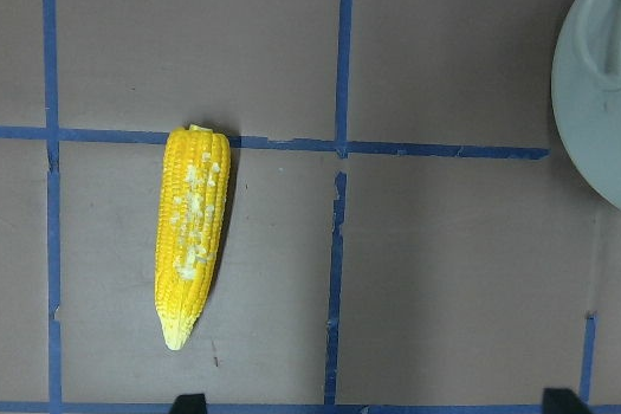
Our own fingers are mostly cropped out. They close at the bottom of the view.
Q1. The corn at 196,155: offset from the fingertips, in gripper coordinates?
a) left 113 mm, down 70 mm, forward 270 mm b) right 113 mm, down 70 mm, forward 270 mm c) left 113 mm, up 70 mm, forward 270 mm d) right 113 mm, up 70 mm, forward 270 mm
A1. c

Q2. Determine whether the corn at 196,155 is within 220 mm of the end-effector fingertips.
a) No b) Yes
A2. a

